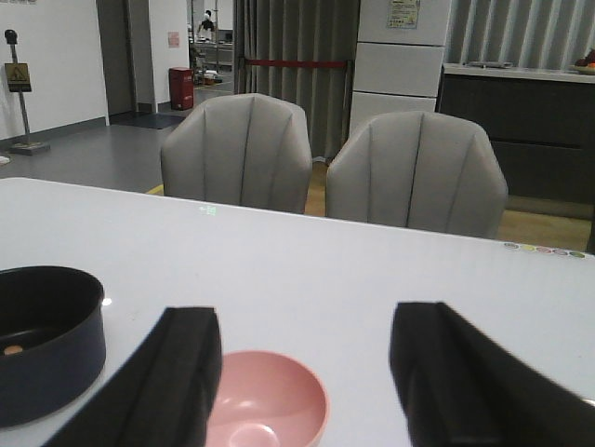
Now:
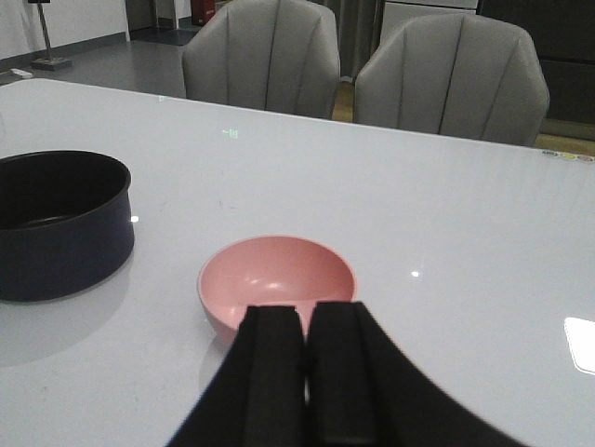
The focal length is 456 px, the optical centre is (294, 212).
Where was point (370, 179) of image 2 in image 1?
[342, 277]
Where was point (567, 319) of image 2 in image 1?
hidden
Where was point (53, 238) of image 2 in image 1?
[23, 366]
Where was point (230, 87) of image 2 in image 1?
[206, 176]
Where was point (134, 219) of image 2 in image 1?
[106, 333]
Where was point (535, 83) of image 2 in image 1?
[493, 174]
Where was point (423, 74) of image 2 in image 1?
[389, 165]
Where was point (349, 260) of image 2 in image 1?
[323, 369]
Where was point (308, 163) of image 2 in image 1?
[282, 261]
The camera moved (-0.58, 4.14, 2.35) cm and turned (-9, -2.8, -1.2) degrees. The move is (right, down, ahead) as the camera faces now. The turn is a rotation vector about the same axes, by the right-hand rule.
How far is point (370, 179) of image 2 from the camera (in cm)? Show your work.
Same point in image 1: (342, 277)
Lens distortion: small
Corrected for the turn = (342, 277) rotated by (9, 2.8, 1.2) degrees = (363, 206)
Disparity in y = 206 - 179 = 27 px
Pixels from centre = 206 - 212 = -6 px
Depth = (focal length · move down - pixels from centre · move ahead) / disparity = (456 · 4.14 - (-6) · 2.35) / 27 = (1887.84 - (-14.1)) / 27 = 1901.94 / 27 = 70.4 cm
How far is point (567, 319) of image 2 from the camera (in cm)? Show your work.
Same point in image 1: hidden, so can't triangulate
Depth by eye ≈ 45.3 cm
